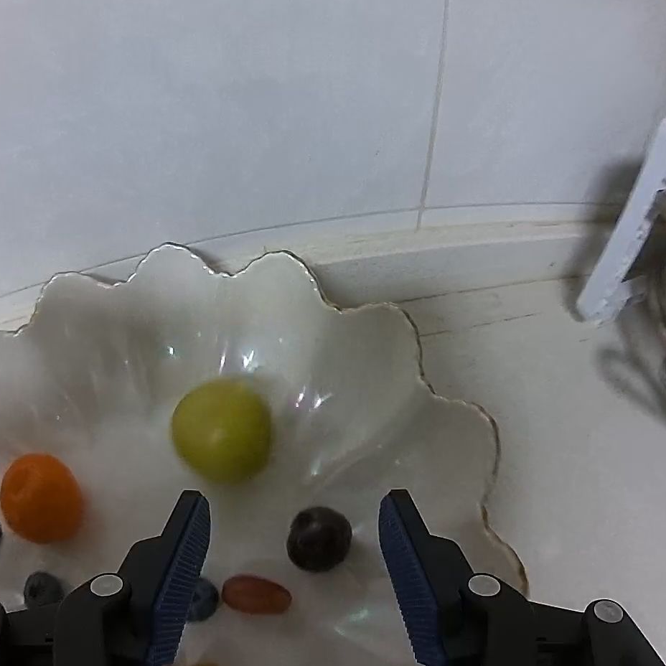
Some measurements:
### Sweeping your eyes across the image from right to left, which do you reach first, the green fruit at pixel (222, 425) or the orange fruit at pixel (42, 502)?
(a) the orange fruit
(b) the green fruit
(b)

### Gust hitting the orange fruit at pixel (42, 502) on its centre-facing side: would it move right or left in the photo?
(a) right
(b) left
(b)

